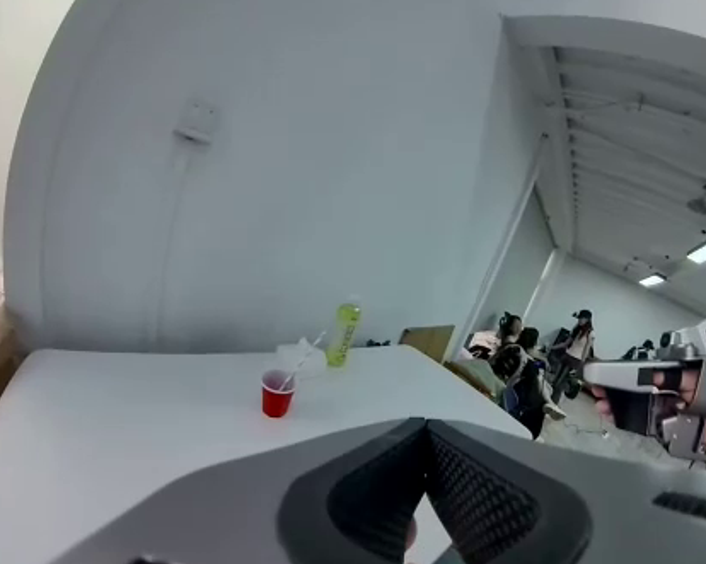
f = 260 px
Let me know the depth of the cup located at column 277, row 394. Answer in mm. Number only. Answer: 451
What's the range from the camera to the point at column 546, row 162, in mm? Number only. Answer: 1780
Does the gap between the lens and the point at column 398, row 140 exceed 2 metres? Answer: No.
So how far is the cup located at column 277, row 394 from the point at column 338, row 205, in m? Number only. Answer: 0.534
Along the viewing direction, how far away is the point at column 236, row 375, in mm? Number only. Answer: 551
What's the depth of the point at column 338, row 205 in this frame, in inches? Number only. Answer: 30.0
